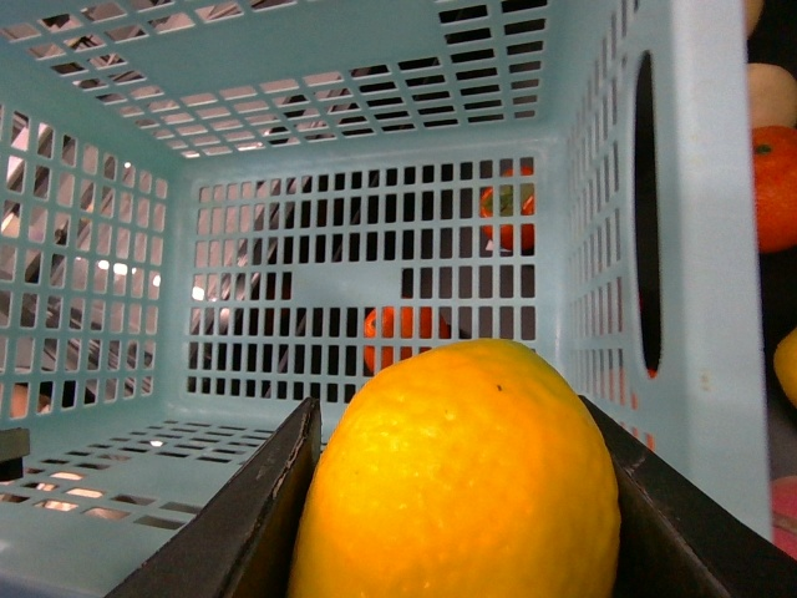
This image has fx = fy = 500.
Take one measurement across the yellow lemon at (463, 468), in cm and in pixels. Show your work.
Actual size ≈ 4.6 cm
Edge pixels: (315, 468), (613, 468)
Apparent size = 613 − 315 = 298 px
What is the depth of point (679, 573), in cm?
6.3
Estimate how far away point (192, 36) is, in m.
0.264
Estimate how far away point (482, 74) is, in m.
0.283
